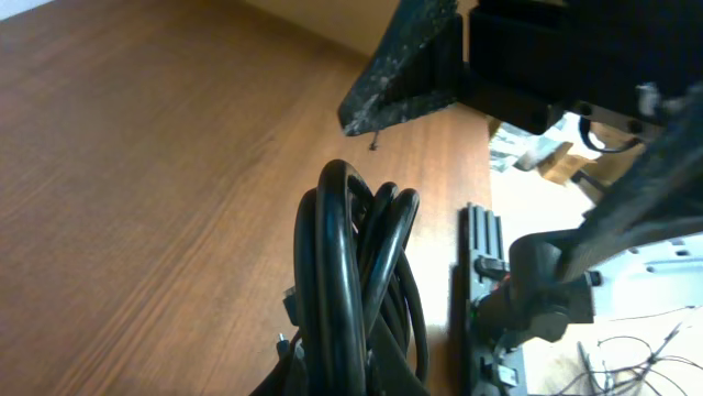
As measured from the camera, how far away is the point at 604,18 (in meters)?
0.122

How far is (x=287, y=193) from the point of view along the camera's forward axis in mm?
485

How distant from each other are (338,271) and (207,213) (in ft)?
1.299

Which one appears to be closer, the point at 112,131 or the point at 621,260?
the point at 621,260

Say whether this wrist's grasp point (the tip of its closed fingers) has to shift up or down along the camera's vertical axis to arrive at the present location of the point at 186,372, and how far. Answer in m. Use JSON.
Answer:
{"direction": "down", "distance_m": 0.122}

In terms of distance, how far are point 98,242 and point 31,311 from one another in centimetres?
7.9

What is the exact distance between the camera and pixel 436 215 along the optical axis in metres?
0.558

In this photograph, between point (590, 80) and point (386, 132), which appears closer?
point (590, 80)

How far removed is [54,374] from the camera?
0.287 meters

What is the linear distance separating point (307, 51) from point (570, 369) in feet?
5.241

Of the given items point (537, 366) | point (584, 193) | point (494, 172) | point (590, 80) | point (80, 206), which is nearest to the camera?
point (590, 80)

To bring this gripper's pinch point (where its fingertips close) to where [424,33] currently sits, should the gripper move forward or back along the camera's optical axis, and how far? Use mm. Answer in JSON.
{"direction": "forward", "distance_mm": 59}

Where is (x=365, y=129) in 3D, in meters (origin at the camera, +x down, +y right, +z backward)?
(-0.031, 0.006, -0.161)

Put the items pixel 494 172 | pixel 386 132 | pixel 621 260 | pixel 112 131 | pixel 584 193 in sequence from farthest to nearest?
1. pixel 584 193
2. pixel 494 172
3. pixel 386 132
4. pixel 112 131
5. pixel 621 260

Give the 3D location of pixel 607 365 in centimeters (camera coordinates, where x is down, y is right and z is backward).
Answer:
(69.5, 106.6, -147.1)

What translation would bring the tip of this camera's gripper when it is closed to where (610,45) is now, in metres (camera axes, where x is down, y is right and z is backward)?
(-0.088, 0.092, -0.029)

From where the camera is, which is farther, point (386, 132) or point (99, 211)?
point (386, 132)

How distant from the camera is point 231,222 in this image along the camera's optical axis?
0.428 meters

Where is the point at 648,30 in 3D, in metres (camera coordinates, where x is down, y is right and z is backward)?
(-0.054, 0.095, -0.114)

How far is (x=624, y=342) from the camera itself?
1561mm

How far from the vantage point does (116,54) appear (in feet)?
1.786

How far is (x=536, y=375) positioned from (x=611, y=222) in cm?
161.5

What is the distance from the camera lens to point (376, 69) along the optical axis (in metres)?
0.150

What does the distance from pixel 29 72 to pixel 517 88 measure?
0.600 metres

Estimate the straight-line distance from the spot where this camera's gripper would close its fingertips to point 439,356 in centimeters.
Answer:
36.3

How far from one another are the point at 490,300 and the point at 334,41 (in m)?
0.644

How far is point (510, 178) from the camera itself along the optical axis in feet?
7.423
